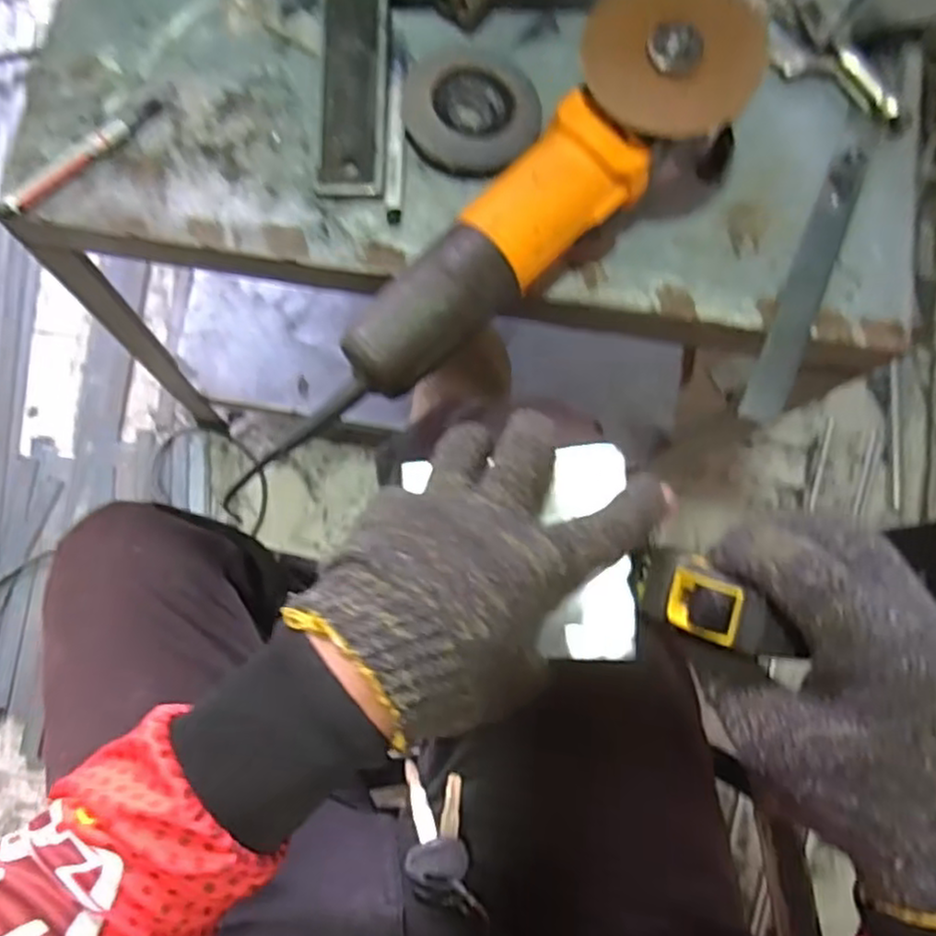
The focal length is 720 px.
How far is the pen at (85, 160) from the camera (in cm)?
49.3
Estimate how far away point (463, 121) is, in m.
0.481
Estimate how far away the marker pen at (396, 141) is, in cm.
49.2
